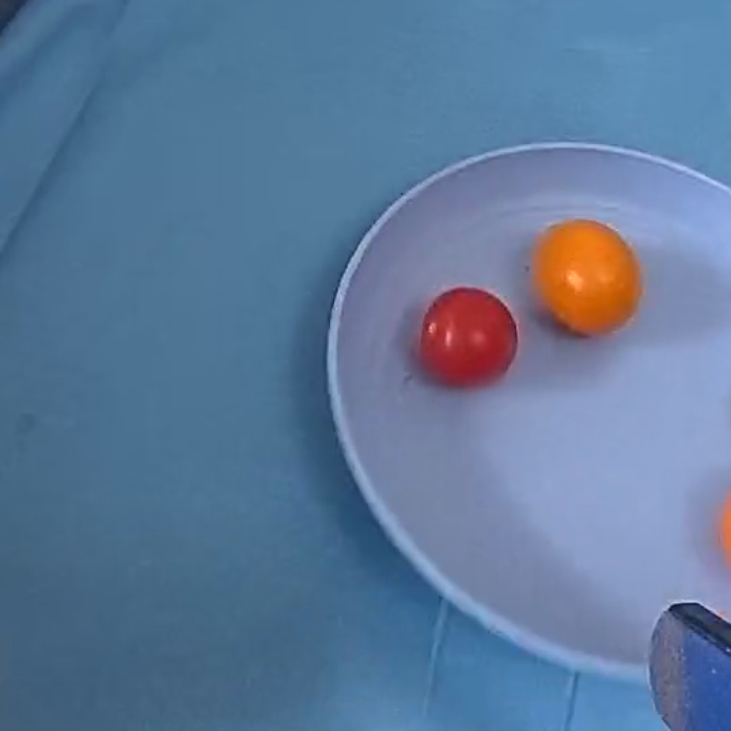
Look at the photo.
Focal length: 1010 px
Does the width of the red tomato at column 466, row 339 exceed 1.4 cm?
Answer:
yes
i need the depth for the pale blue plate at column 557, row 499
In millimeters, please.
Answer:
300 mm
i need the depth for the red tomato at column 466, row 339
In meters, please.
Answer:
0.305 m
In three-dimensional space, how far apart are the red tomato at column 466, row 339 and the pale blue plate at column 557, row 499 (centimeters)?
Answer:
5.6 cm
